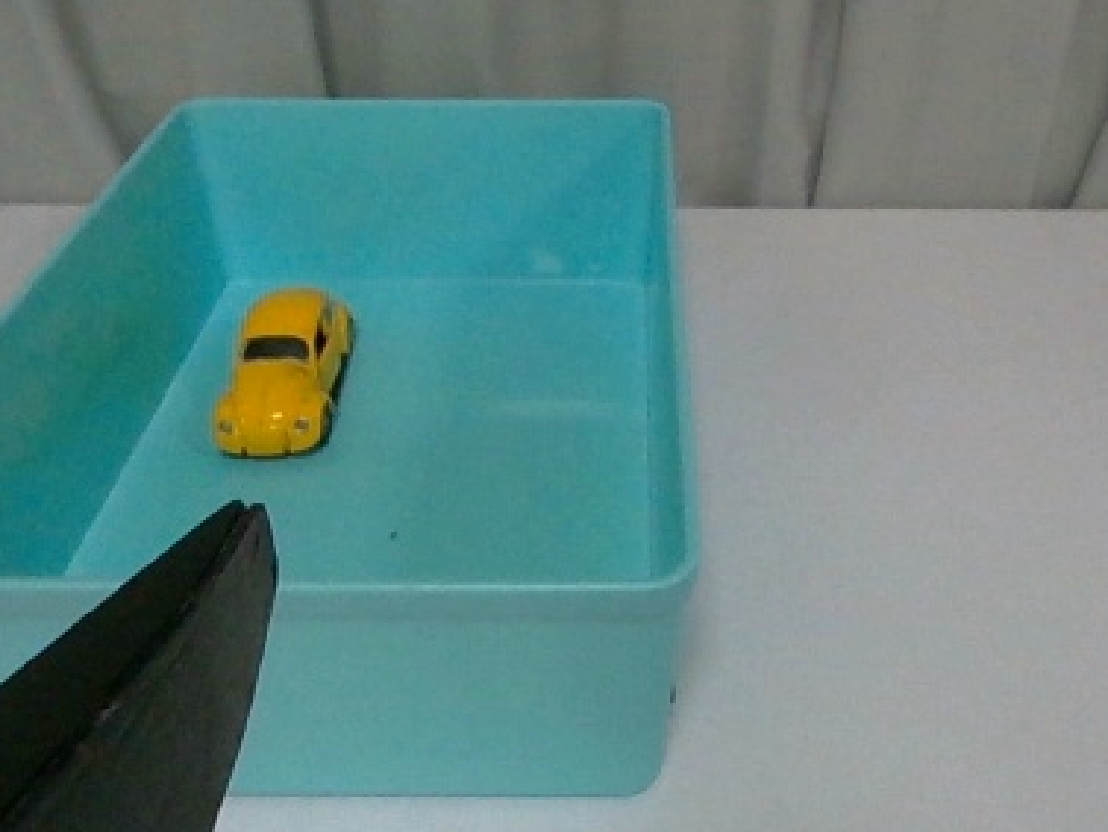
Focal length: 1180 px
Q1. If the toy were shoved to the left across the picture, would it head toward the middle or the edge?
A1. the edge

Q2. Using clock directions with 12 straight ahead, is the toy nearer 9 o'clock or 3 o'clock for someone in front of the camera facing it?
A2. 3 o'clock

